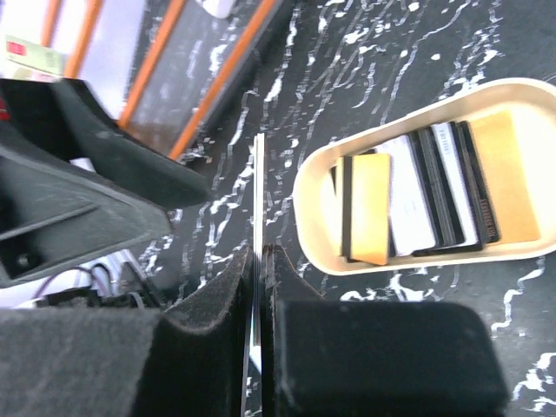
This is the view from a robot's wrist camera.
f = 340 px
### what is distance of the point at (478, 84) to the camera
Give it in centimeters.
23.7 cm.

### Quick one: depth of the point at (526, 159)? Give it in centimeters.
21.4 cm.

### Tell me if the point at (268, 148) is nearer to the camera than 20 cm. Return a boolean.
False

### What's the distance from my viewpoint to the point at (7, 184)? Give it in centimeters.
15.6 cm.

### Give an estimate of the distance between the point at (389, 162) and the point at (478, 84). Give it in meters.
0.079 m.

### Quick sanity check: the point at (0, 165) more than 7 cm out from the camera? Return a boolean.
True

